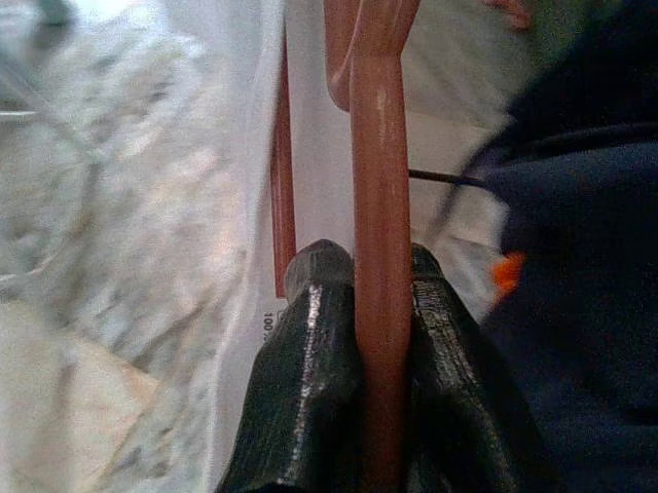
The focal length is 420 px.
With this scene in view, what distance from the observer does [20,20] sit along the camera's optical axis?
38.97 inches

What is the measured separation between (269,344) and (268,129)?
0.095m

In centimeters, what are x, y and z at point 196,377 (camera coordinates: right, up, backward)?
(-22.3, -22.8, -69.8)

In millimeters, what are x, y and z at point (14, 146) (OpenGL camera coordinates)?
(-655, 199, -862)

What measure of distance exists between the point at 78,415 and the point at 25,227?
387 millimetres

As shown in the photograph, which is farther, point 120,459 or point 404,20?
point 120,459

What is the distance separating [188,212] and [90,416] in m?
0.390

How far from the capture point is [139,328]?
72.8cm

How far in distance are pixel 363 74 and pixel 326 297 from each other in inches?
1.43

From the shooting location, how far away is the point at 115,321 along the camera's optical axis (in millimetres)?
732

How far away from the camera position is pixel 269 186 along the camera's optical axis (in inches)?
5.78

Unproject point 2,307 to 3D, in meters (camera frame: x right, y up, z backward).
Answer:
(-0.583, -0.118, -0.739)

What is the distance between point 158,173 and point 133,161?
0.205ft

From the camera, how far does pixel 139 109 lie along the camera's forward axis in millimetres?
912

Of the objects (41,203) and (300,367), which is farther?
(41,203)

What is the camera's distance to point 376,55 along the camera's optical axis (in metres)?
0.066

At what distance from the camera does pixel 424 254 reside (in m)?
0.081

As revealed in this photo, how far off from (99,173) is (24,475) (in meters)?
0.542

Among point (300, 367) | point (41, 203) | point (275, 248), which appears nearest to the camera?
point (300, 367)

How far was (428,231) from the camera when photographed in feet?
2.742

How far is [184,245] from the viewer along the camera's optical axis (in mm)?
798

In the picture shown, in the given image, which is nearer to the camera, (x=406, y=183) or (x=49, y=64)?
(x=406, y=183)

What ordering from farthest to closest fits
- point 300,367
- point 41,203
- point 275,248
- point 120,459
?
1. point 41,203
2. point 120,459
3. point 275,248
4. point 300,367
